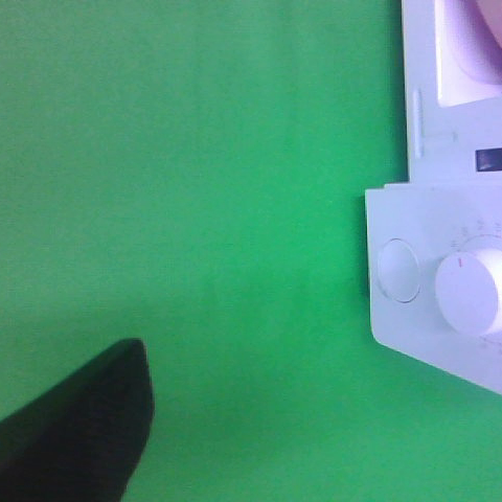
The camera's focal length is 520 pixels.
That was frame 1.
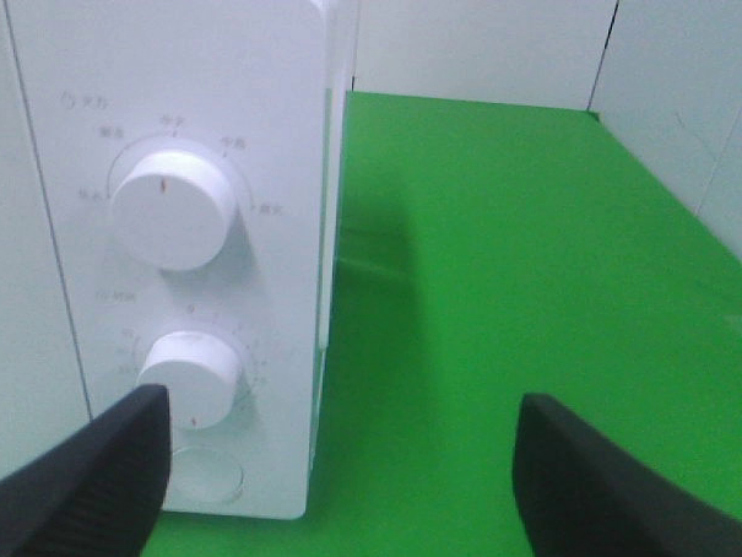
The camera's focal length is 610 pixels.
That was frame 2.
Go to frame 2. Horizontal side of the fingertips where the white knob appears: left
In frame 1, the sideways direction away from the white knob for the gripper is left.
